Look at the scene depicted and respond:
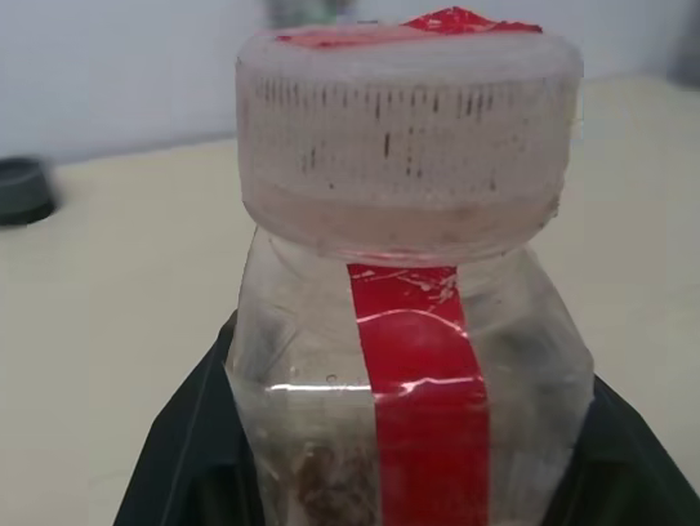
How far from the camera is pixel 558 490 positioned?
63 millimetres

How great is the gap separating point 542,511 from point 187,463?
0.143 ft

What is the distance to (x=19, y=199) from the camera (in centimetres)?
37.2

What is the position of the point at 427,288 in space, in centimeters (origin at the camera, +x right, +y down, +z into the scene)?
(0.9, 0.3, 6.3)

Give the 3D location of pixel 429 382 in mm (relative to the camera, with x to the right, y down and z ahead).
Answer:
(9, 13, 57)

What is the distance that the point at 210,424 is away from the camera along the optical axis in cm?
6.3

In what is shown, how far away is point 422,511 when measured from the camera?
0.198 ft

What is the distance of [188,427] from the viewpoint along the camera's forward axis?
0.063 meters

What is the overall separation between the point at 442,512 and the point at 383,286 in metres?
0.028

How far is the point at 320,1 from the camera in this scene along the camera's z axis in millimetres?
491

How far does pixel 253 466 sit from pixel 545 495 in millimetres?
36

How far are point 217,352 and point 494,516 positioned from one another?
0.042 m

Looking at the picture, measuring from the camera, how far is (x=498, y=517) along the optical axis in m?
0.062

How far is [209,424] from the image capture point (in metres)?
0.063

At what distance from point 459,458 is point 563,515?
0.017 m

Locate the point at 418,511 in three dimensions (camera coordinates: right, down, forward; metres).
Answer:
(0.008, 0.029, 0.060)

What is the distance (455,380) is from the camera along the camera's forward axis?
0.188ft
